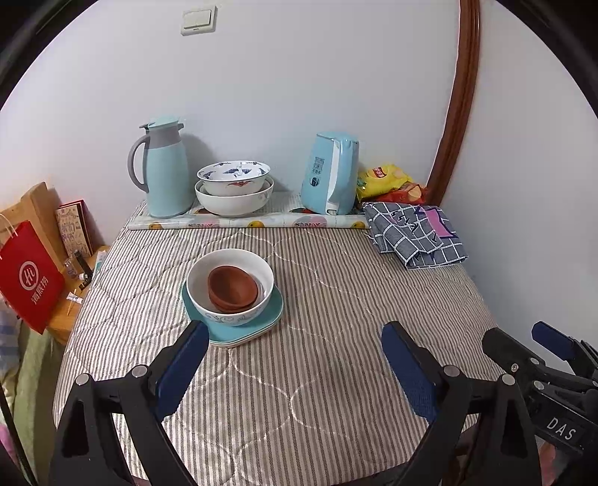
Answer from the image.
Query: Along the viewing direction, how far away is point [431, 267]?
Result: 487 millimetres
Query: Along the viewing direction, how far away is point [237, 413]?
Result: 237 millimetres
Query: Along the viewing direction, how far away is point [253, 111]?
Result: 510 millimetres
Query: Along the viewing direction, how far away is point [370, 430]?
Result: 230 millimetres
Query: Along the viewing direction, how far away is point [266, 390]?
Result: 265 millimetres
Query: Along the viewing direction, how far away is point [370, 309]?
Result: 385 millimetres
